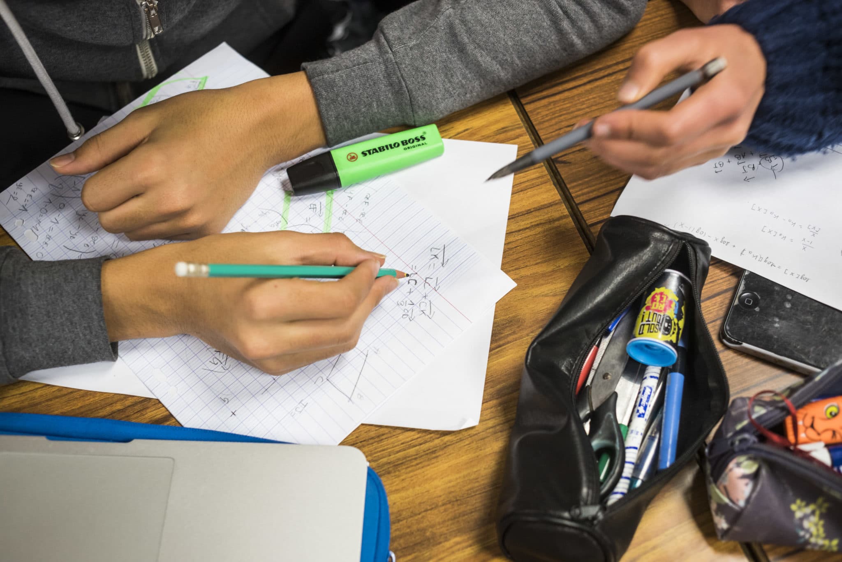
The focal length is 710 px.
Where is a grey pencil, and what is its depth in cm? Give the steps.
Location: (636, 105)
Edges: (486, 179), (725, 61)
Span in the image = √((725 − 486)² + (179 − 61)²) = 267 px
Real span ≈ 16.2 cm
Depth = focal length × real span / span in the image = 710 × 16.2 / 267 = 43.1 cm
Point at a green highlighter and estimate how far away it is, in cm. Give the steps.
Location: (364, 160)
Edges: (290, 182), (440, 138)
Span in the image = √((440 − 290)² + (182 − 138)²) = 156 px
Real span ≈ 11.8 cm
Depth = focal length × real span / span in the image = 710 × 11.8 / 156 = 53.7 cm
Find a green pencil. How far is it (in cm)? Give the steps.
Location: (271, 271)
Edges: (175, 269), (406, 275)
Span in the image = √((406 − 175)² + (275 − 269)²) = 231 px
Real span ≈ 13.0 cm
Depth = focal length × real span / span in the image = 710 × 13.0 / 231 = 40.0 cm
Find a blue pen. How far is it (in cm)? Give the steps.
Location: (673, 409)
Edges: (662, 469), (683, 338)
Span in the image = √((683 − 662)² + (469 − 338)²) = 133 px
Real span ≈ 8.1 cm
Depth = focal length × real span / span in the image = 710 × 8.1 / 133 = 43.2 cm
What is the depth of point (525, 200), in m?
0.53
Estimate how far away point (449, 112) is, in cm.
55.2
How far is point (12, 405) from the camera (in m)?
0.48
